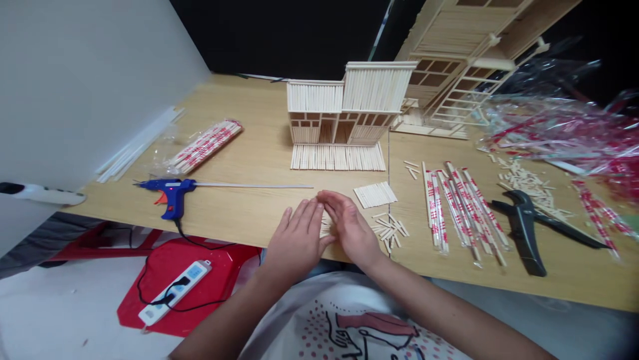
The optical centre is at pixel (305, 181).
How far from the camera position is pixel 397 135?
0.406 metres

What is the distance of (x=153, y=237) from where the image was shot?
860mm

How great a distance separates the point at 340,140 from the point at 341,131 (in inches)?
1.68

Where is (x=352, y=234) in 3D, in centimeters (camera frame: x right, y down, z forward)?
(6.1, 9.1, 20.4)

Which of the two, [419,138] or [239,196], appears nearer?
[239,196]

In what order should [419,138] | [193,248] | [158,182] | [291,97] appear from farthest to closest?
1. [193,248]
2. [419,138]
3. [158,182]
4. [291,97]

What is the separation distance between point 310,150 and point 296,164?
6.1 cm

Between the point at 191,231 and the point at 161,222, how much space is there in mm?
64

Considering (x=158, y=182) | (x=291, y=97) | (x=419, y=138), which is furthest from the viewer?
(x=419, y=138)

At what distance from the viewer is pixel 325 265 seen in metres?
0.373

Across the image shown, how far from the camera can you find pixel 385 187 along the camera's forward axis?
0.330 metres

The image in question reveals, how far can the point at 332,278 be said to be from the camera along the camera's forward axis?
32.9 cm

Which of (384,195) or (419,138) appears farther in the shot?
(419,138)

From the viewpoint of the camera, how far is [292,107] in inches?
11.09

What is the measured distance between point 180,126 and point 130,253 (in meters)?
0.973

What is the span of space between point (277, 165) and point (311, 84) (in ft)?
0.694

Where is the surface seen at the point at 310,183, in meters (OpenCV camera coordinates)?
(0.012, 0.004, 0.342)

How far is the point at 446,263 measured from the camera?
0.878 ft

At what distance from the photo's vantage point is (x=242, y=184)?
34.5cm

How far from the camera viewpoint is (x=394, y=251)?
10.85 inches

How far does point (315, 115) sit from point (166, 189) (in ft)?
1.154

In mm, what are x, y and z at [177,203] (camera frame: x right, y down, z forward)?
(-249, 55, 308)

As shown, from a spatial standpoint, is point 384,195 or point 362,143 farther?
point 362,143
